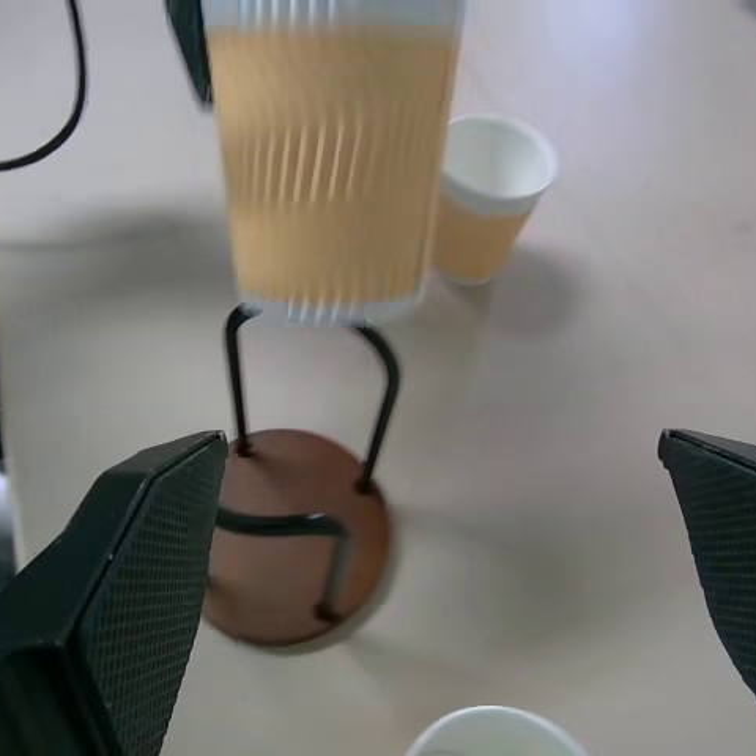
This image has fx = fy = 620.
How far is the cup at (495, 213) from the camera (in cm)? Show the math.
Actual size ≈ 9.5 cm
Endpoints: (488, 278), (506, 117)
Apparent size = √((506 − 488)² + (278 − 117)²) = 162 px
Depth = focal length × actual size / apparent size = 620 × 9.5 / 162 = 36.4 cm
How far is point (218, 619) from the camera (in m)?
0.270
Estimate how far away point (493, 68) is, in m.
0.537
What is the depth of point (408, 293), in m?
0.173
